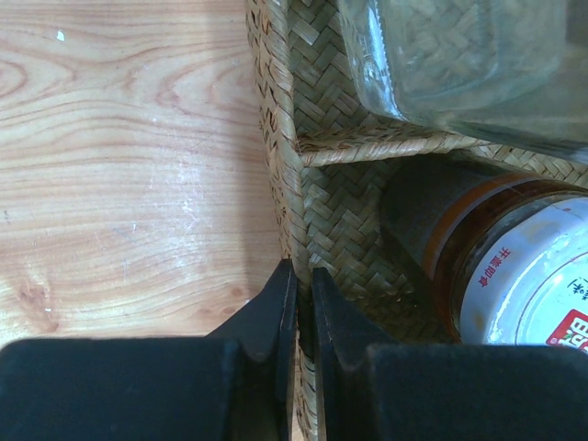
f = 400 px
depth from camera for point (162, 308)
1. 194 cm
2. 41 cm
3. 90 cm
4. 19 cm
4.
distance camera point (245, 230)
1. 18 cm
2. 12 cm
1.
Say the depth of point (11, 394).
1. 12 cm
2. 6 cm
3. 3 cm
3.
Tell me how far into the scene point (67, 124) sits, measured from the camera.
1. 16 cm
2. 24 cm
1.
